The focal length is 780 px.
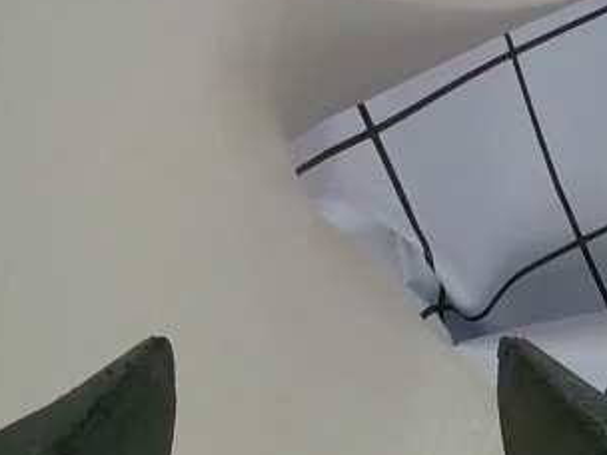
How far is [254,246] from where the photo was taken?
0.314 metres

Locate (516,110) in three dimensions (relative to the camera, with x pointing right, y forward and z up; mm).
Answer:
(88, 318, 48)

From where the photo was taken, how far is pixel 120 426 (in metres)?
0.113

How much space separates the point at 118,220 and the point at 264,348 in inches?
3.03

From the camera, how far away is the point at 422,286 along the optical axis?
11.27 inches

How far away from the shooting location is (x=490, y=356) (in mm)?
281

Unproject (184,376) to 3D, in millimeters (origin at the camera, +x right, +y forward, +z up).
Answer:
(-47, 313, -60)

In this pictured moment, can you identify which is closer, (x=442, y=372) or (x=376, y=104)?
(x=376, y=104)

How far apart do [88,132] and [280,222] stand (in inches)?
3.26

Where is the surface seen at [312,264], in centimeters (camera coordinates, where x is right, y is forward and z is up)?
(0.4, 31.5, -1.5)

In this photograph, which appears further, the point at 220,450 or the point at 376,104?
the point at 220,450

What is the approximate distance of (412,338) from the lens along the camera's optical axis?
317 mm

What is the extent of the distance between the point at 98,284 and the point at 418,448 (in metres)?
0.146

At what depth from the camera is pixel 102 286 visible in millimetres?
311

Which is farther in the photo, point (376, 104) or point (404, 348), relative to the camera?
point (404, 348)

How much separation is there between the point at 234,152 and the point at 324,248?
52 mm

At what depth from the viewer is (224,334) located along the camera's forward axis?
12.34 inches

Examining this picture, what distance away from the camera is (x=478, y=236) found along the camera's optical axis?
0.309m

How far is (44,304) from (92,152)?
0.206ft

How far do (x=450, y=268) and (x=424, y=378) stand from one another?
56mm

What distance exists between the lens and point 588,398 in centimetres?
10.7
